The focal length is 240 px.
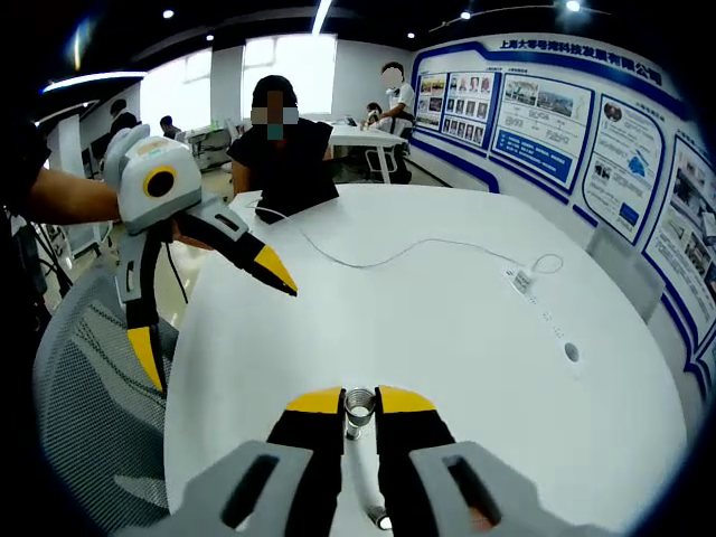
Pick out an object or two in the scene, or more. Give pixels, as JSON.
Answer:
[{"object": "seated person", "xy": [280, 147]}]

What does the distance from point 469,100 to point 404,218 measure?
307.1 cm

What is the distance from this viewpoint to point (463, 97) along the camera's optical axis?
7.594 feet

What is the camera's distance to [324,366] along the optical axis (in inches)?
9.98

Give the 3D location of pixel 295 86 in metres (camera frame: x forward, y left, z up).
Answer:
(3.082, 1.186, 3.399)

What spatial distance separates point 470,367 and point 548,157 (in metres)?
2.359

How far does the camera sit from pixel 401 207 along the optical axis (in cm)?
60.7

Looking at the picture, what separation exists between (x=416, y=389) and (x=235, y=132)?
3850mm

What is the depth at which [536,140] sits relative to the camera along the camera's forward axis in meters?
1.539

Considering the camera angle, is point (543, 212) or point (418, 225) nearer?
point (418, 225)

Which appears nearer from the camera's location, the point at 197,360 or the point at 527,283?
the point at 197,360

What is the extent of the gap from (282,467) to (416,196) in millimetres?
733

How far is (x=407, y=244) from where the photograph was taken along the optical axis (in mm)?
465

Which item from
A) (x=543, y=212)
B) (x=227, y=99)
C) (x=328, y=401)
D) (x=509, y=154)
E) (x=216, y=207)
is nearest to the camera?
(x=328, y=401)

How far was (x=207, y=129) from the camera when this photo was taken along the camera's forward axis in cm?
292.4

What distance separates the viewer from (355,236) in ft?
1.550

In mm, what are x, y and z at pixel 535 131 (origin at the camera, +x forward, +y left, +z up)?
(1507, -1700, 1424)

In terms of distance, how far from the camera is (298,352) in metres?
0.263
